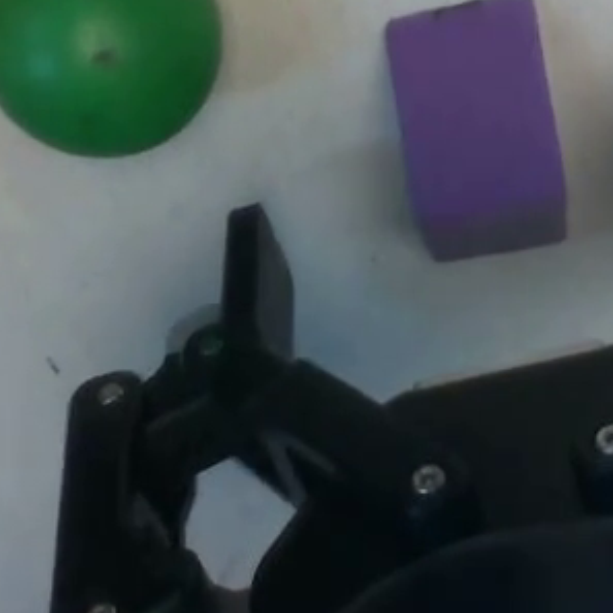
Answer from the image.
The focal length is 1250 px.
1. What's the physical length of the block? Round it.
About 5 centimeters
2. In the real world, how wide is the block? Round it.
About 3 centimeters
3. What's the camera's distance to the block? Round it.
About 24 centimeters
